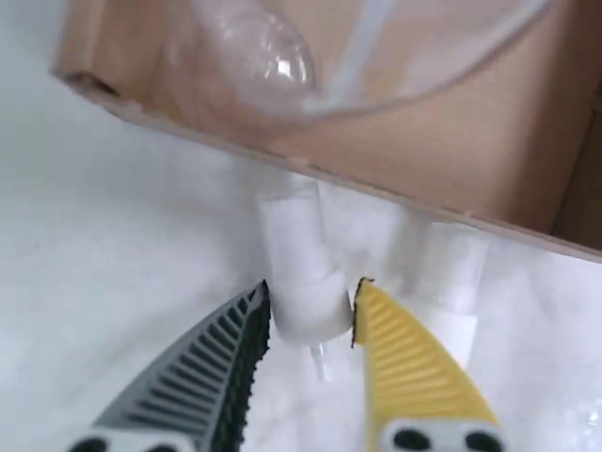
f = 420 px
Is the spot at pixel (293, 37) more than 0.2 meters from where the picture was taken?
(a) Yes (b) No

(b)

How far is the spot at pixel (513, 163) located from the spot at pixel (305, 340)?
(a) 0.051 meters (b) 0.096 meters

(b)

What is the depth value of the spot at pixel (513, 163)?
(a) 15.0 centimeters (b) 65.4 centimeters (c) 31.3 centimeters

(a)

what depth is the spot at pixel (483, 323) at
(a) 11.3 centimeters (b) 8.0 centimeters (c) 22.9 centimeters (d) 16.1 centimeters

(d)

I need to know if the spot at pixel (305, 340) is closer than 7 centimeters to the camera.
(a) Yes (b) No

(b)

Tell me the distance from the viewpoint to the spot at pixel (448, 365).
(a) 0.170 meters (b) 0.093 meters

(b)

